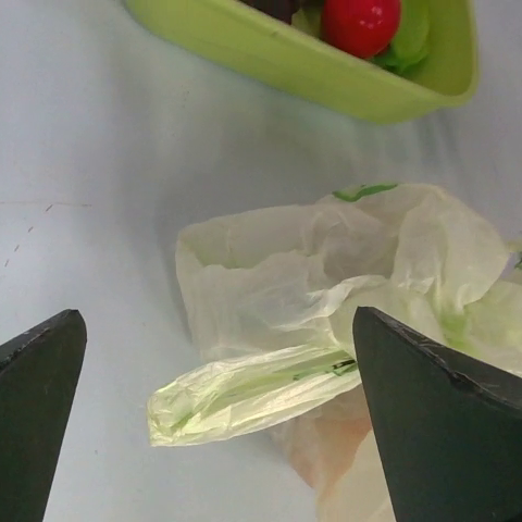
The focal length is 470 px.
For this frame, decide whether the end effector is aligned with the lime-green tray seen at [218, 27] to within 2 inches.
yes
If the hand keeps moving straight where it points, how far until the fingertips are level with the lime-green tray?
11.2 inches
